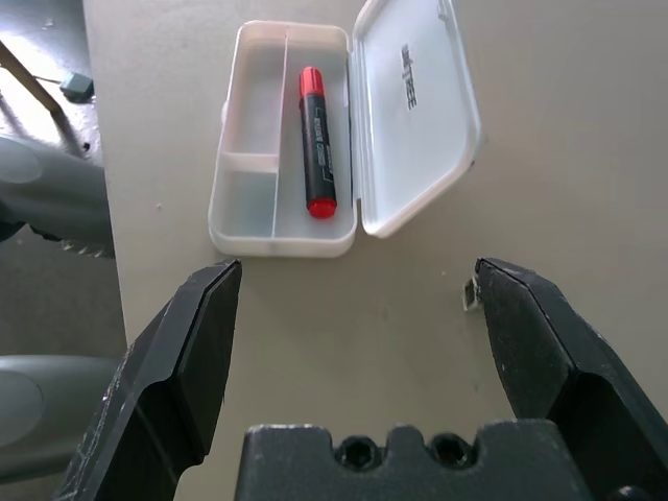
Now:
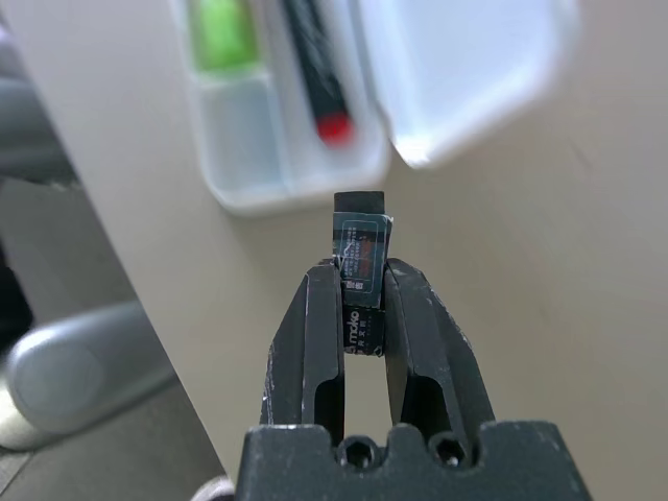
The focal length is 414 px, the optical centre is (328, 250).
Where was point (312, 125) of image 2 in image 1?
[305, 205]
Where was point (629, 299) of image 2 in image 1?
hidden
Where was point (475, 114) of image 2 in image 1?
[421, 197]
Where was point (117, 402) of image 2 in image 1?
[41, 453]
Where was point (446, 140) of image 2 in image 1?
[400, 218]
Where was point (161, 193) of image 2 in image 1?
[168, 229]
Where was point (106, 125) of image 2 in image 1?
[144, 174]
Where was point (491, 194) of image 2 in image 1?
[438, 283]
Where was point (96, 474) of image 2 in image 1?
out of view
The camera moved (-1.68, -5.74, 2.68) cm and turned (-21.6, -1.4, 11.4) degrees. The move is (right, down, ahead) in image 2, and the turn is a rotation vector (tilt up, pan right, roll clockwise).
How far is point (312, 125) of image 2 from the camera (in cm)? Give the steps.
Match in image 1: (305, 205)
Lens distortion: small
Without the rotation = (305, 205) rotated by (21.6, 1.4, -11.4) degrees = (287, 38)
Parallax in y = 38 - 125 = -87 px
Pixels from centre = 38 - 250 = -212 px
Depth = (focal length * move down - pixels from centre * move ahead) / parallax = (414 * (-5.74) - (-212) * 2.68) / (-87) = (-2376.36 - (-568.16)) / (-87) = -1808.2 / (-87) = 20.8 cm
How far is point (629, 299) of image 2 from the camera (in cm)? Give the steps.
Match in image 1: hidden, so can't triangulate
Depth ≈ 19.8 cm
